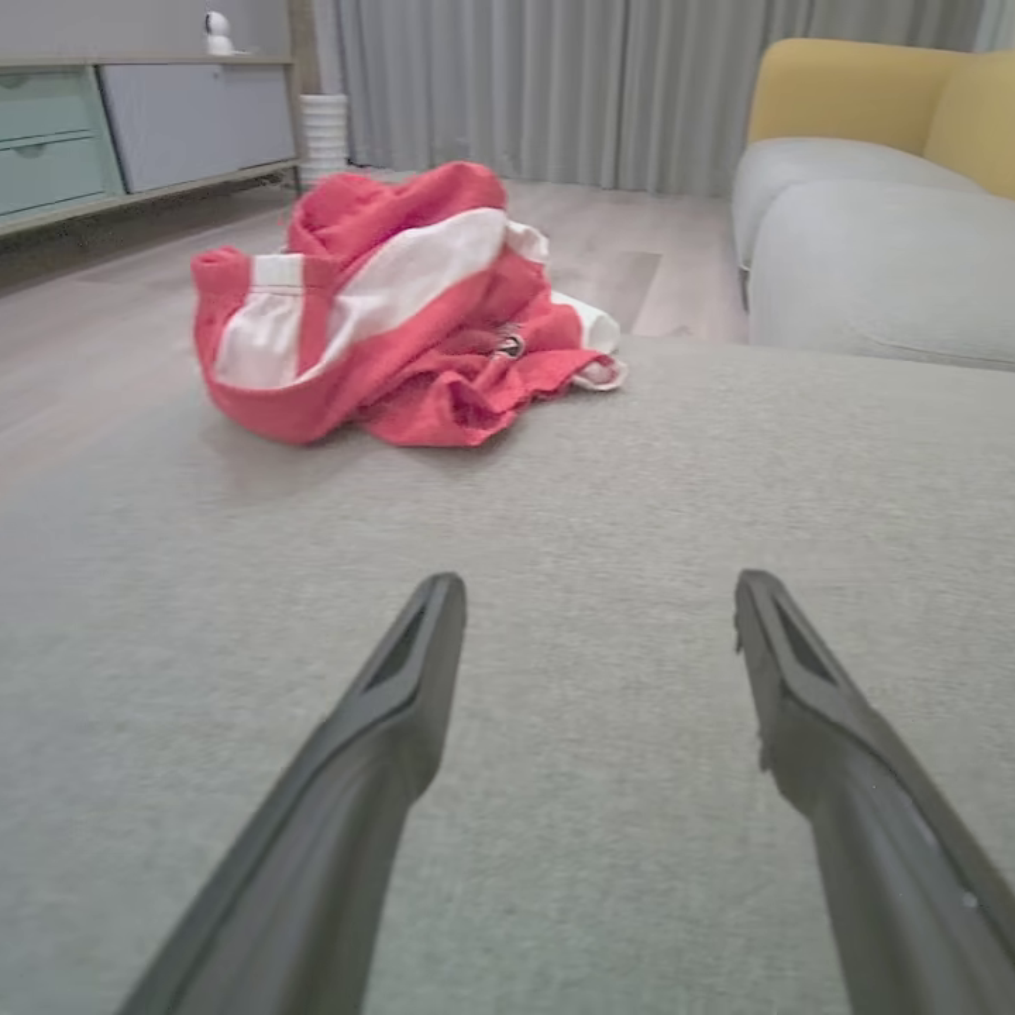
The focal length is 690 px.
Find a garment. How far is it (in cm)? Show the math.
Position in the image: (399, 329)
Endpoints: (195, 331), (556, 294)
Apparent span = √((556 − 195)² + (331 − 294)²) = 363 px
Physical span ≈ 19.0 cm
Depth = focal length × physical span ÷ apparent span = 690 × 19.0 ÷ 363 = 36.1 cm
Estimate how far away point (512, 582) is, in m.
0.247
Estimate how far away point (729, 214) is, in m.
3.105
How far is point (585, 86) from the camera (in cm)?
336.8
